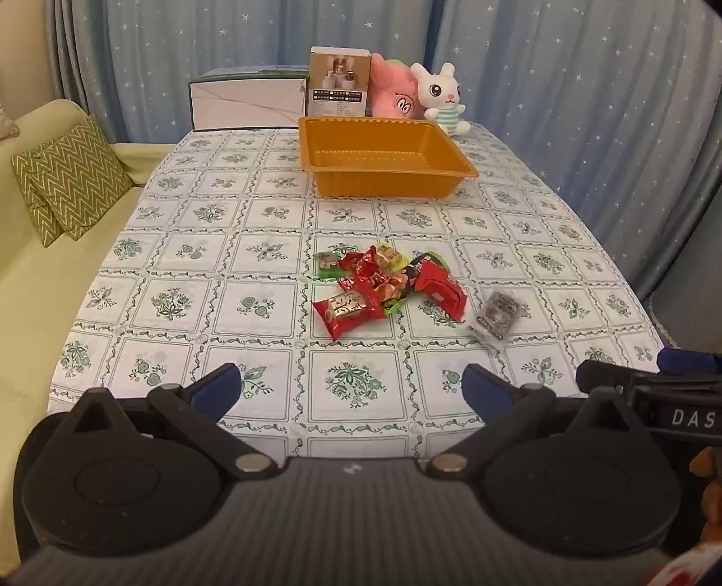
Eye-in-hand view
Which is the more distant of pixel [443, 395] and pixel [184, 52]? Pixel [184, 52] is more distant.
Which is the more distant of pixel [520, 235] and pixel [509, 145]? Pixel [509, 145] is more distant.
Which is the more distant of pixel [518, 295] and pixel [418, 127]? Pixel [418, 127] is more distant.
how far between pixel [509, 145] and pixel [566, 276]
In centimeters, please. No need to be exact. Straight line: 73 cm.
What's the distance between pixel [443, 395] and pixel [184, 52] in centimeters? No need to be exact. About 127 cm apart.
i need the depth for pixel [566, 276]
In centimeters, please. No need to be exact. Approximately 43 cm.
